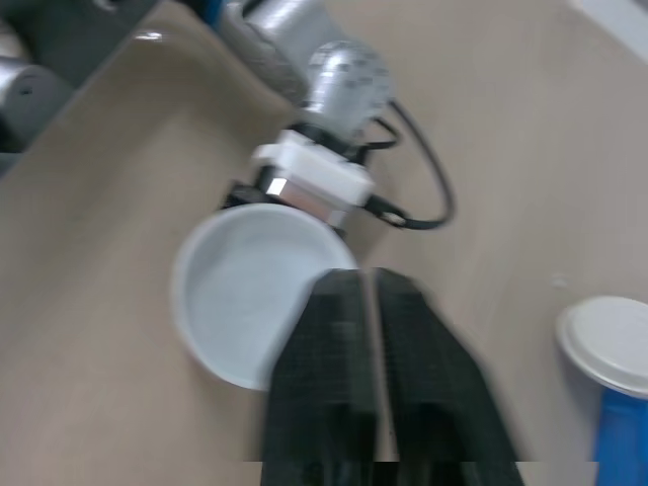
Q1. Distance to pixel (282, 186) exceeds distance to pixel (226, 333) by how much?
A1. Around 5.4 cm

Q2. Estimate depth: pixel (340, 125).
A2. Around 24.7 cm

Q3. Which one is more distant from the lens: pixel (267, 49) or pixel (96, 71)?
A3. Pixel (96, 71)

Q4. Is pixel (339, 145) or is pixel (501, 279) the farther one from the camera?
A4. Pixel (501, 279)

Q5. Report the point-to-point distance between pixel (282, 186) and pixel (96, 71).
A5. Around 20.2 cm

